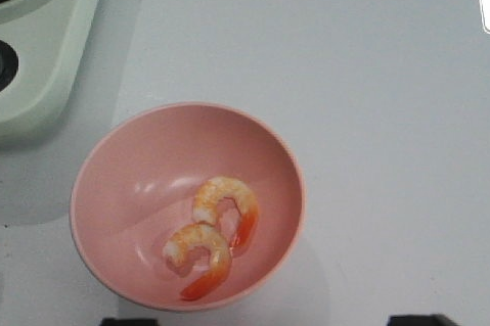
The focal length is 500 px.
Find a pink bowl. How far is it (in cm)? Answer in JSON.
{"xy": [139, 179], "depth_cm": 33.0}
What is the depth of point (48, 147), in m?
0.372
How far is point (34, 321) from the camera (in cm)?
32.0
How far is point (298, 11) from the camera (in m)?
0.435
